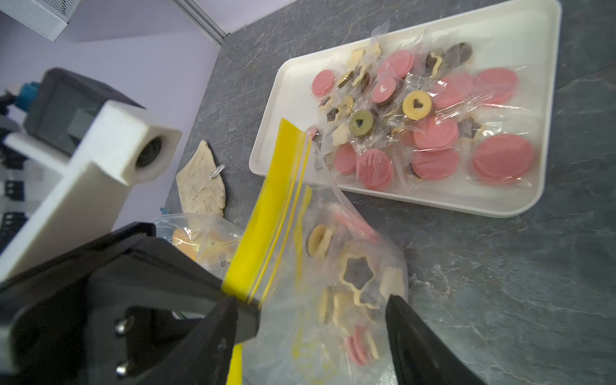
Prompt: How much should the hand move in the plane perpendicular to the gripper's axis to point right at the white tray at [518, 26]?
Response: right by 229 mm and up by 130 mm

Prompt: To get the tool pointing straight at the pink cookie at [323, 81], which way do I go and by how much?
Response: right by 22 mm and up by 74 mm

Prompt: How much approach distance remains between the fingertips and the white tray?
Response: 225 mm

